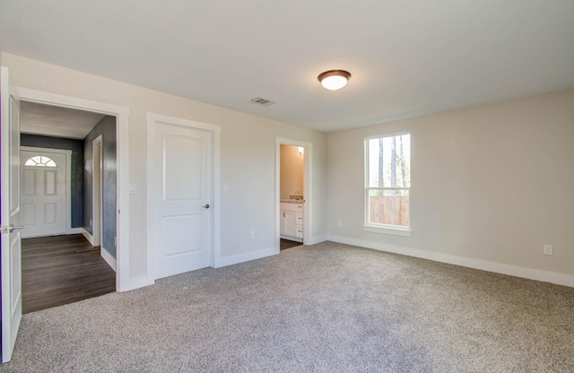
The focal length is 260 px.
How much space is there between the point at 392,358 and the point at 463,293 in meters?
1.65

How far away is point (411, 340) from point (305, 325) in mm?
843

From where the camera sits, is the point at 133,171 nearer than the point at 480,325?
No

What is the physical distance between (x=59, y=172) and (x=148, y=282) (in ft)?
17.2

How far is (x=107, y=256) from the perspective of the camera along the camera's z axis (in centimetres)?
424

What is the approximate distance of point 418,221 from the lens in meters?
4.45

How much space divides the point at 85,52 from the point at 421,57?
302cm

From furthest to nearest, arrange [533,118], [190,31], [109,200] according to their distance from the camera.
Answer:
1. [109,200]
2. [533,118]
3. [190,31]

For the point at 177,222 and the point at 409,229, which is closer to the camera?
the point at 177,222

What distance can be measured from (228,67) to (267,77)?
1.45 feet

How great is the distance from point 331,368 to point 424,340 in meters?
0.85

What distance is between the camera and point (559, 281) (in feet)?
10.6

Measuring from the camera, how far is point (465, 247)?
3.96 m

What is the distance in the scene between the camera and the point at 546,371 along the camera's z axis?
171 centimetres

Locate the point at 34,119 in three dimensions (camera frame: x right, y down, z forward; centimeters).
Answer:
(-448, -119, 465)

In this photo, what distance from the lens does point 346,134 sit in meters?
5.42

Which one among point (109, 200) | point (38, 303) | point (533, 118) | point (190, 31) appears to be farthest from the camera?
point (109, 200)

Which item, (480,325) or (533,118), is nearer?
(480,325)

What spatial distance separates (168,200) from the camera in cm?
350

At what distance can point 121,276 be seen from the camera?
3.00 metres

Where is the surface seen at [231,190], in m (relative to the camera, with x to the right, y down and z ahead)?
(-0.86, 0.06, 4.08)

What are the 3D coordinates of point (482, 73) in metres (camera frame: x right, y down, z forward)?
(2.04, -1.17, 2.72)

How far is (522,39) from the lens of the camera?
2105 millimetres
